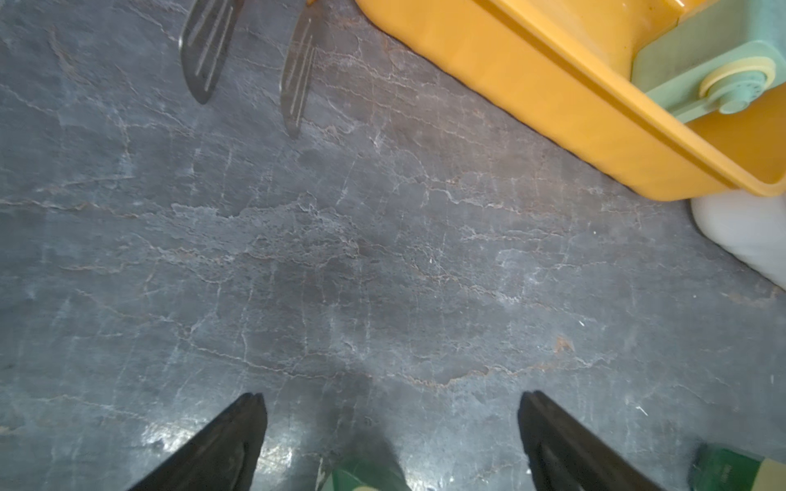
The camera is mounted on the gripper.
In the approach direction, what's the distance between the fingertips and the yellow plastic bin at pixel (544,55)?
~108 mm.
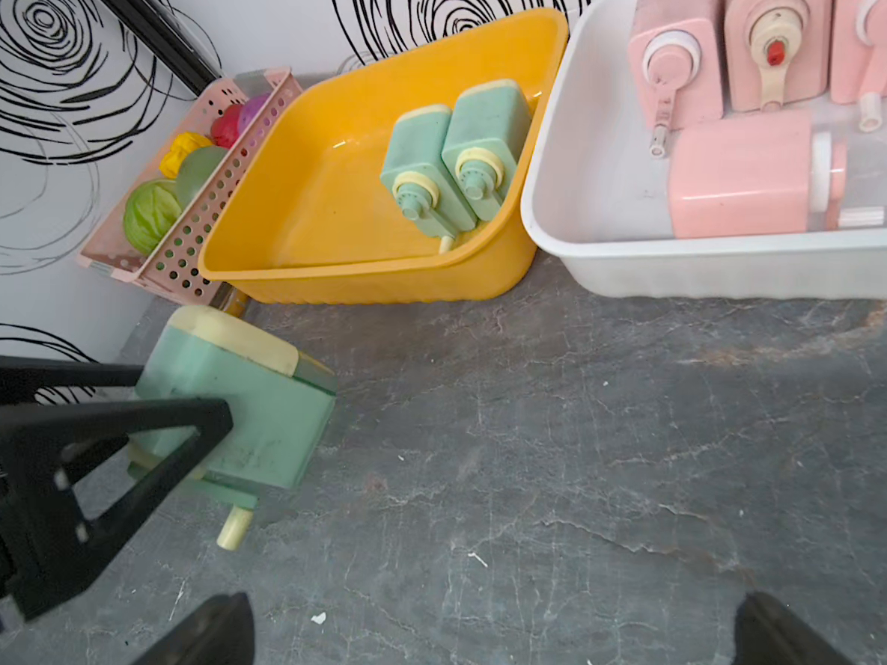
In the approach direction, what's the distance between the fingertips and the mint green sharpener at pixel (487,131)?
~311 mm.
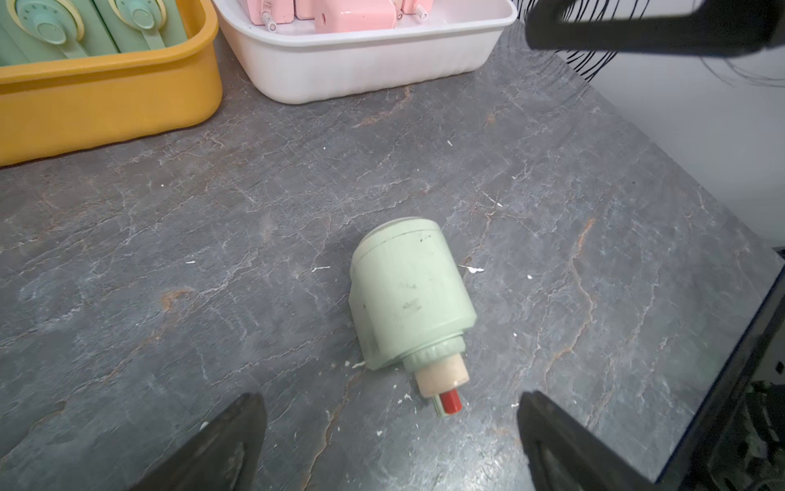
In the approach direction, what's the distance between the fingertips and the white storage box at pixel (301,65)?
~226 mm.
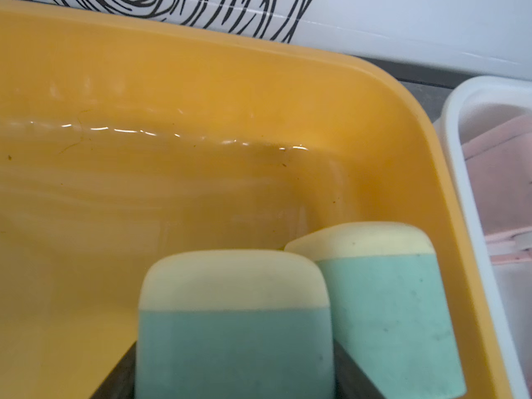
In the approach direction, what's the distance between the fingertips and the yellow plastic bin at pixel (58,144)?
~107 mm.
